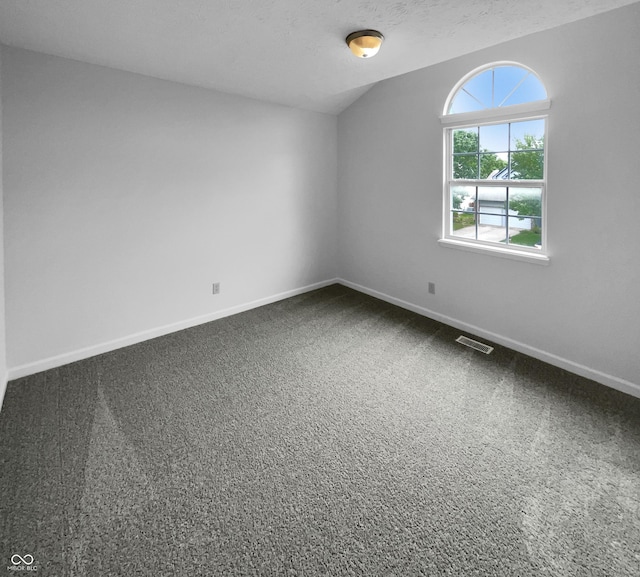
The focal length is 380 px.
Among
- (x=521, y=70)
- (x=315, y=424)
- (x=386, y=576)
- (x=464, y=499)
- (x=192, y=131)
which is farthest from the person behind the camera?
(x=192, y=131)

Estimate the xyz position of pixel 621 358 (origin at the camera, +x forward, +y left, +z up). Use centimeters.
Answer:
(262, -211, -49)

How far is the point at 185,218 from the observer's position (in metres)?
3.62

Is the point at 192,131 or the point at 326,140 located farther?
the point at 326,140

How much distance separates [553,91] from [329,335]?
8.63 ft

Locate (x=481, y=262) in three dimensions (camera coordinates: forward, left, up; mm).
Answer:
(3457, -1488, 239)

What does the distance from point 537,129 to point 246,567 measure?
3.42 meters

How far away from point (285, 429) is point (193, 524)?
29.3 inches

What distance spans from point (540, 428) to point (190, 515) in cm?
200

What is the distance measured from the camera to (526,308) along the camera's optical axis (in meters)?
3.15

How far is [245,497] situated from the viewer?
5.81ft

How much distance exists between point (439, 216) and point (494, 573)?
9.82 feet

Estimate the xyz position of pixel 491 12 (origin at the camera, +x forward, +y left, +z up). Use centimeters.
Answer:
(212, -97, 156)

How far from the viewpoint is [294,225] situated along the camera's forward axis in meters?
4.58

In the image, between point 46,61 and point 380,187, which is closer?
point 46,61

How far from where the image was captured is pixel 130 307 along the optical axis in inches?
133

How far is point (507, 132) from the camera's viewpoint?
316 cm

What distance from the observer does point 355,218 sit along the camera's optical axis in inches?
188

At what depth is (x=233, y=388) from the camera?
2.71 m

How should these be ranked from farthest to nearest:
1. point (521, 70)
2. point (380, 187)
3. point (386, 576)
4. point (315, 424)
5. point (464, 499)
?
point (380, 187) > point (521, 70) > point (315, 424) > point (464, 499) > point (386, 576)

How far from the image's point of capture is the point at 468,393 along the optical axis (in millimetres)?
2627

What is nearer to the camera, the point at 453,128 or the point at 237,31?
the point at 237,31

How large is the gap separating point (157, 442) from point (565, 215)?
318 cm
